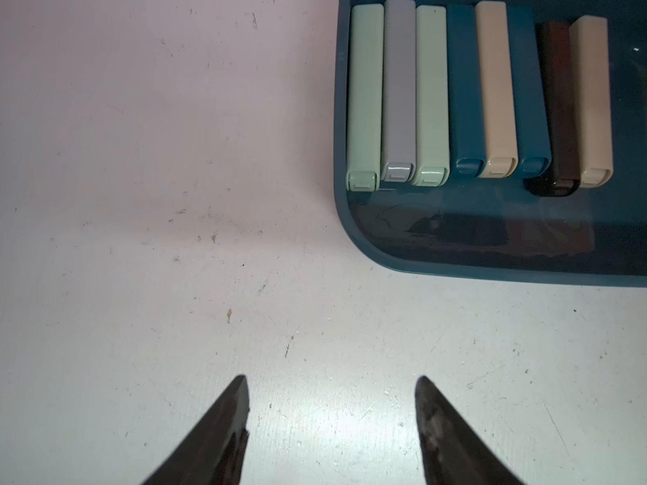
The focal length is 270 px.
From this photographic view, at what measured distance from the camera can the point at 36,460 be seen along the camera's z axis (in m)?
0.210

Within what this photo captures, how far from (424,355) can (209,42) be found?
0.329 m

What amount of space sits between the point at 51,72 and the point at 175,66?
0.106 metres

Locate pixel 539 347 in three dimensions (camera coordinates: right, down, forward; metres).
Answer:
(0.195, 0.089, 0.243)

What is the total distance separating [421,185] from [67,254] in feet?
0.981

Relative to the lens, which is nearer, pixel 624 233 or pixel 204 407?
pixel 204 407

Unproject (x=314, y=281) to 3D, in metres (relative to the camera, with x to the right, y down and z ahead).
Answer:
(-0.007, 0.031, 0.235)

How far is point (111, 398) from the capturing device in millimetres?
217

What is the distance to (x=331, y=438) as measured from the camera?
22.6 centimetres

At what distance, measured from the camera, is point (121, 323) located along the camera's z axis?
22.3 centimetres

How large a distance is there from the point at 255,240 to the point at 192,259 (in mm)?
54

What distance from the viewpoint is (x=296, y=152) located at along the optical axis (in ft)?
0.801

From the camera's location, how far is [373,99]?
0.739 ft

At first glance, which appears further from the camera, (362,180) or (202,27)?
(202,27)

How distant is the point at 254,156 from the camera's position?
242 mm

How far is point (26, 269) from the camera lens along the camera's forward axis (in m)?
0.223

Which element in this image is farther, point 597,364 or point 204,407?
point 597,364

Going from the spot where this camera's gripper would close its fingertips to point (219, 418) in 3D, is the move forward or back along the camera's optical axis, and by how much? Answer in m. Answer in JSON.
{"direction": "back", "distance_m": 0.019}

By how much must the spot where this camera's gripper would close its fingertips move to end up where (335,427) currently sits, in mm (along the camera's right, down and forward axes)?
(9, 95, 131)

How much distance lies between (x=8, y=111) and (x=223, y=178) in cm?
19.0

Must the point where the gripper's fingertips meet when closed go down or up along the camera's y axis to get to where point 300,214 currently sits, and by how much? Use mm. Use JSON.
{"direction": "up", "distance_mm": 73}

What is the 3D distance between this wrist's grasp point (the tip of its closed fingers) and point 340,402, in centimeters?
15.4

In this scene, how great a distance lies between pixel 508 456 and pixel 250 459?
218 mm

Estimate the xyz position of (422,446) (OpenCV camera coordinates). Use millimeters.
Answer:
(33, 63, 89)

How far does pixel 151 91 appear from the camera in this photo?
0.796ft
